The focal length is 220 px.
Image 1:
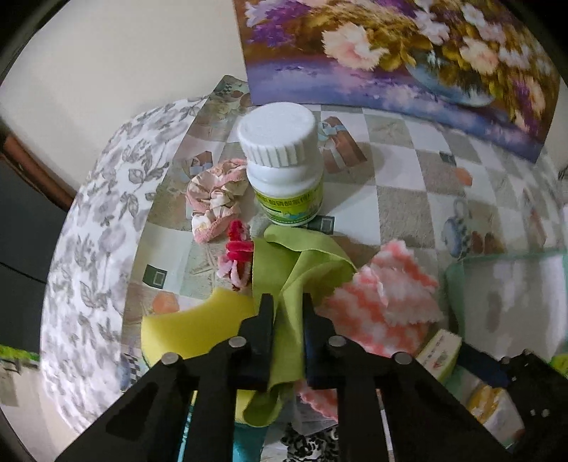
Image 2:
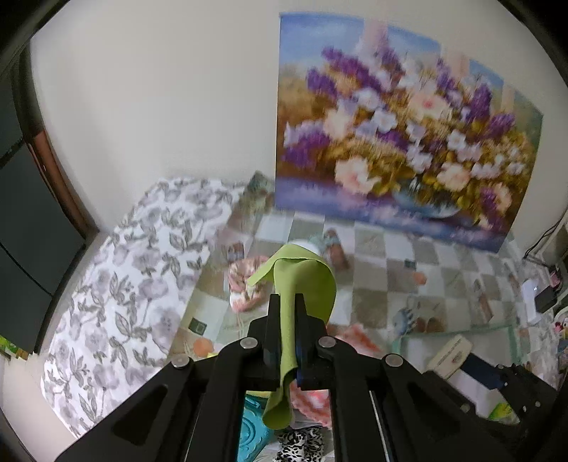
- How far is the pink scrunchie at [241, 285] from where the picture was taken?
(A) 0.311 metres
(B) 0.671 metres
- (A)
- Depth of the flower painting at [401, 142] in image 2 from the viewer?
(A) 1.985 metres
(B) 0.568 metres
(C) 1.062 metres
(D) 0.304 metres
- (D)
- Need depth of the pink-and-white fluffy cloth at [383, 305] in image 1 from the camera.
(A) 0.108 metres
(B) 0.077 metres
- (A)
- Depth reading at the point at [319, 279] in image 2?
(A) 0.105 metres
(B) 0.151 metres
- (B)
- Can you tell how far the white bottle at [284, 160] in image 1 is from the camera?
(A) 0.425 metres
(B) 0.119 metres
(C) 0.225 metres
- (B)
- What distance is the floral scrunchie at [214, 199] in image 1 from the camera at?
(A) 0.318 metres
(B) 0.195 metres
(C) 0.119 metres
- (B)
